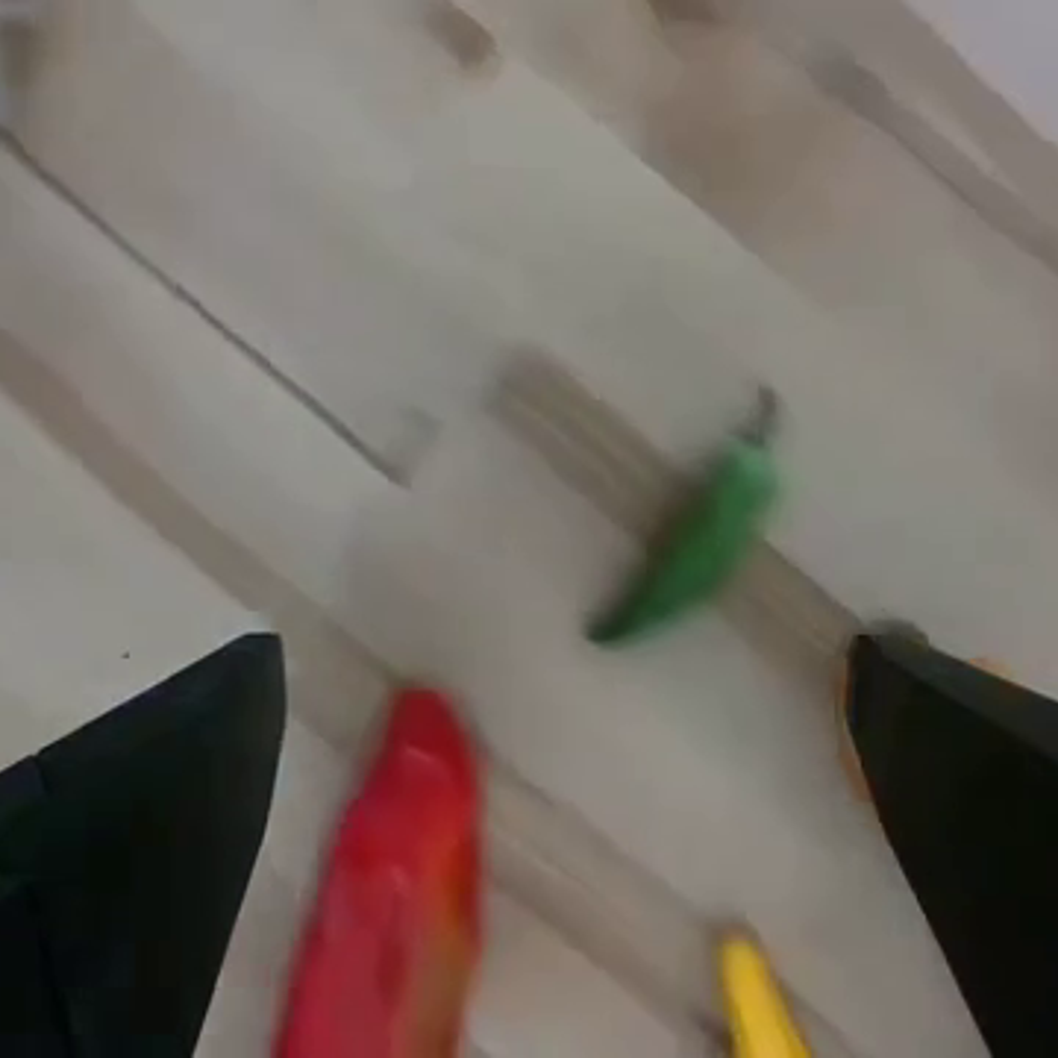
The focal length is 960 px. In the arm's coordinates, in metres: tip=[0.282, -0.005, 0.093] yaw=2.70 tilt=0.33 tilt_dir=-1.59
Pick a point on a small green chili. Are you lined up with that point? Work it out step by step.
Small green chili: at (697, 536)
Spot straight below the gripper: (613, 584)
Gap right in the image ≈ 0.018 m
Gap up in the image ≈ 0.012 m
Image right, in the arm's axes = (cos(yaw), sin(yaw)) = (cos(2.70), sin(2.70)) = (-0.904, 0.427)
Image up, in the arm's axes = (-sin(yaw), cos(yaw)) = (-0.427, -0.904)
Move = gap right × image right + gap up × image up = 0.018 × (-0.904, 0.427) + 0.012 × (-0.427, -0.904) = (-0.021, -0.003) m
Target = tip + move = (0.282, -0.005) + (-0.021, -0.003) = (0.261, -0.008) m
Distance to move = √((-0.021)² + (-0.003)²) = 0.021 m
Lined up (within 0.02 m)? 0.021 ≥ 0.02, so no
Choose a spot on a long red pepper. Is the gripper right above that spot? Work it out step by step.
Long red pepper: at (389, 900)
Spot straight below the gripper: (613, 584)
Gap right in the image ≈ -0.043 m
Gap up in the image ≈ -0.060 m
Image right, in the arm's axes = (cos(yaw), sin(yaw)) = (cos(2.70), sin(2.70)) = (-0.904, 0.427)
Image up, in the arm's axes = (-sin(yaw), cos(yaw)) = (-0.427, -0.904)
Move = gap right × image right + gap up × image up = -0.043 × (-0.904, 0.427) + (-0.060) × (-0.427, -0.904) = (0.064, 0.036) m
Target = tip + move = (0.282, -0.005) + (0.064, 0.036) = (0.346, 0.031) m
Distance to move = √(0.064² + 0.036²) = 0.073 m
Lined up (within 0.02 m)? 0.073 ≥ 0.02, so no
